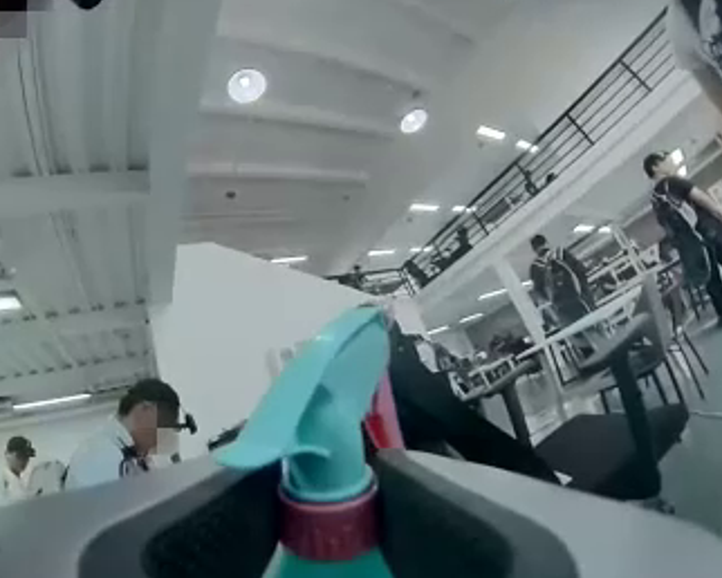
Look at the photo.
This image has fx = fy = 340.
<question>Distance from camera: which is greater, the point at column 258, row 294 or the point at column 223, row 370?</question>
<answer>The point at column 258, row 294.</answer>
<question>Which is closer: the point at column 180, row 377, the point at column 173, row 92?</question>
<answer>The point at column 173, row 92.</answer>
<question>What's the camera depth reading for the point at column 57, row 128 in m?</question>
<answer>Approx. 1.28 m.</answer>
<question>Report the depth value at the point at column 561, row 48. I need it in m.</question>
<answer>Approx. 4.07 m.</answer>
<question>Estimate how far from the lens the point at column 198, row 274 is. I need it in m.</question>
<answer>Approx. 3.62 m.</answer>
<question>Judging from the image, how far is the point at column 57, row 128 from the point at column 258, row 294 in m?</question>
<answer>Approx. 2.96 m.</answer>
